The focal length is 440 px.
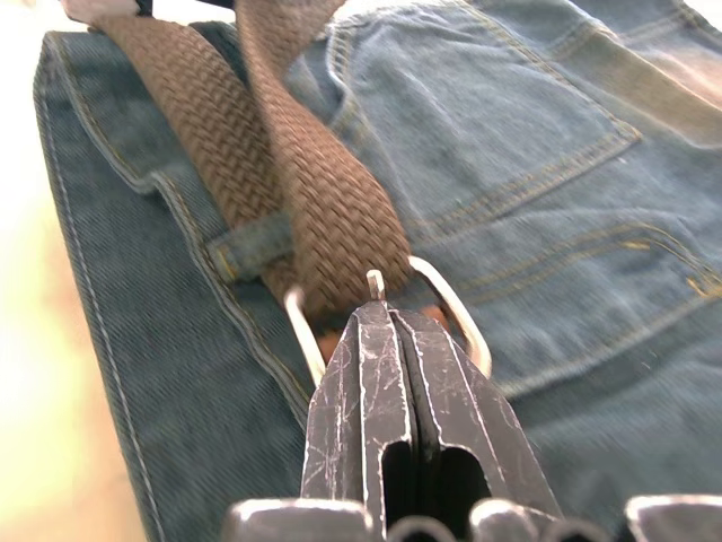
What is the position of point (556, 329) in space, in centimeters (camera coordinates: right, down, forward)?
(6.2, 2.0, 14.1)

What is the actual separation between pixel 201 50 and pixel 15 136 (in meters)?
0.068

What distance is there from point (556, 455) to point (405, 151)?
0.127 meters

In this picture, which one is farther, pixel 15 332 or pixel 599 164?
pixel 599 164

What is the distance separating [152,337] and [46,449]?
0.032 m

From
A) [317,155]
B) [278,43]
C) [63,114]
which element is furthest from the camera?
[278,43]

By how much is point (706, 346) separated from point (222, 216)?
0.549ft

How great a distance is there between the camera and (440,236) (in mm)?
157

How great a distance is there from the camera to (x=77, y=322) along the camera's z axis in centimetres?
11.4

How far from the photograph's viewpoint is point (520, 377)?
12.6 cm

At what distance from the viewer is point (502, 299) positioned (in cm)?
14.4

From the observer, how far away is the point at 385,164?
6.74 inches

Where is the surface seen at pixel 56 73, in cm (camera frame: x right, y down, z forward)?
(-11.0, -6.9, 15.7)

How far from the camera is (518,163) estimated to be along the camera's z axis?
0.199 m

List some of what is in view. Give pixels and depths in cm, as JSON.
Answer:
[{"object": "buckle", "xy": [376, 283], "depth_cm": 10.5}]

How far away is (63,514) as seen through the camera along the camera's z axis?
0.090m

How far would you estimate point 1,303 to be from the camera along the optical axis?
112mm
